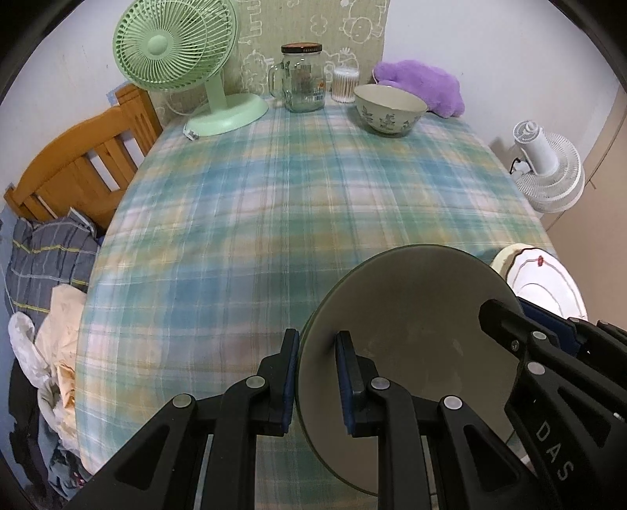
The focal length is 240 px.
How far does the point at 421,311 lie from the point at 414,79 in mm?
514

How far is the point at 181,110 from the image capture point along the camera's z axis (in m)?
0.430

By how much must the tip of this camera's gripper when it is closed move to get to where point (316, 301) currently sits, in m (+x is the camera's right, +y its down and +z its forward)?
(0.000, -0.009, 0.084)

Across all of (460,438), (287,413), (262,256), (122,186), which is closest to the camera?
(460,438)

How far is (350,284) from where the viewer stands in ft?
0.365

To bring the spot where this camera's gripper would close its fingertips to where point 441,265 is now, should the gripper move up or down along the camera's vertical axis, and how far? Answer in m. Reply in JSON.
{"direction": "up", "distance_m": 0.039}

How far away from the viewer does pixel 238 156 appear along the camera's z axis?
31.8cm

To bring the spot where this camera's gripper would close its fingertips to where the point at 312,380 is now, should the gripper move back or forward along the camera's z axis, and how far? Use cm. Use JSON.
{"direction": "back", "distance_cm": 3.2}

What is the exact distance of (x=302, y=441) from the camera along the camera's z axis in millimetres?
159

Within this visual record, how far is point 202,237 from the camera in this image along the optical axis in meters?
0.248

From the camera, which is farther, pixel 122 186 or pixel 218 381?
pixel 122 186

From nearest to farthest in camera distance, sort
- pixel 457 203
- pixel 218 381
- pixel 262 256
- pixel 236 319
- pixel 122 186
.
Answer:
pixel 218 381, pixel 236 319, pixel 262 256, pixel 457 203, pixel 122 186

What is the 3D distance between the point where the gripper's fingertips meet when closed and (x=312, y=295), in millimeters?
88

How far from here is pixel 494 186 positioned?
0.305m

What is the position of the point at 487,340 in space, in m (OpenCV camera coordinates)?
(0.101, 0.039, 0.111)

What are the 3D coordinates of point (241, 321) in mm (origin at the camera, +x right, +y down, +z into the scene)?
(-66, 43, 205)

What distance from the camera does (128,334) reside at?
0.193 m

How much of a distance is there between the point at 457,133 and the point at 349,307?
0.497 m

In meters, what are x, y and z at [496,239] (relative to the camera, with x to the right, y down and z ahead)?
(0.240, -0.046, 0.252)

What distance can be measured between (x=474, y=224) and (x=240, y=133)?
393 mm

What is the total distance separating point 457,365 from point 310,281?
0.477 feet

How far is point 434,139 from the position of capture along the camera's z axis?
0.356 m

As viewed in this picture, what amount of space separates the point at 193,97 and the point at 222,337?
564mm

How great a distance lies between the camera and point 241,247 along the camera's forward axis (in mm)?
241

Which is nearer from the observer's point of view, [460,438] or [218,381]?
[460,438]

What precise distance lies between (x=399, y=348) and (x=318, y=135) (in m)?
0.340

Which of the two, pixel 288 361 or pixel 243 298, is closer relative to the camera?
pixel 288 361
